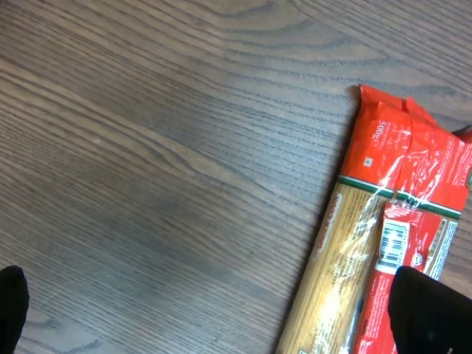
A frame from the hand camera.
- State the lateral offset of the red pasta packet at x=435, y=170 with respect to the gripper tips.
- Roughly 147 mm to the right for the red pasta packet at x=435, y=170.
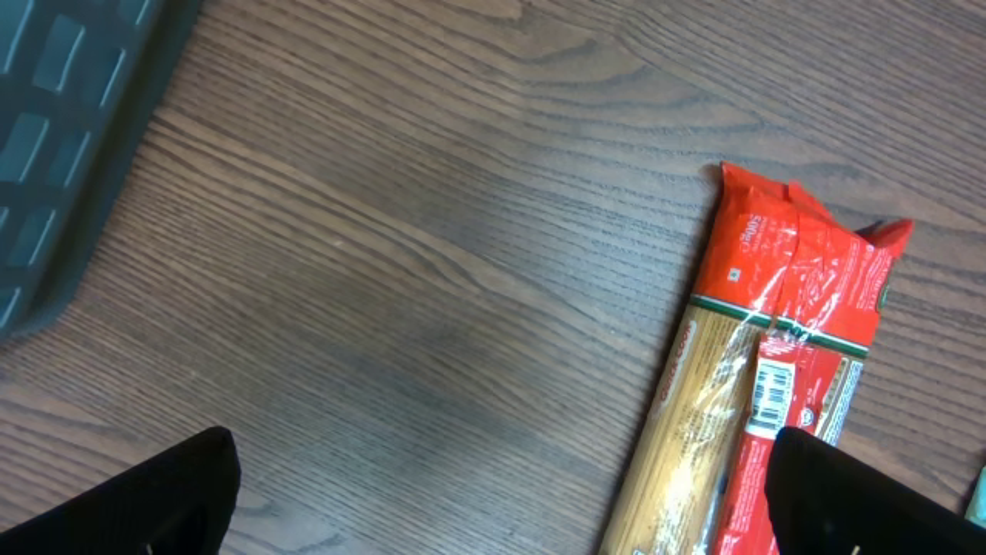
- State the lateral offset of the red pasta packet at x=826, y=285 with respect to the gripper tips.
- Roughly 143 mm to the right for the red pasta packet at x=826, y=285.
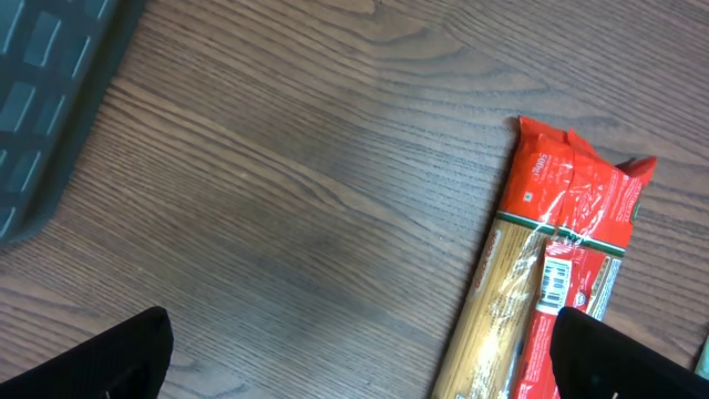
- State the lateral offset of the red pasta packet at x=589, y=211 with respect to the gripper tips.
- Roughly 141 mm to the right for the red pasta packet at x=589, y=211.
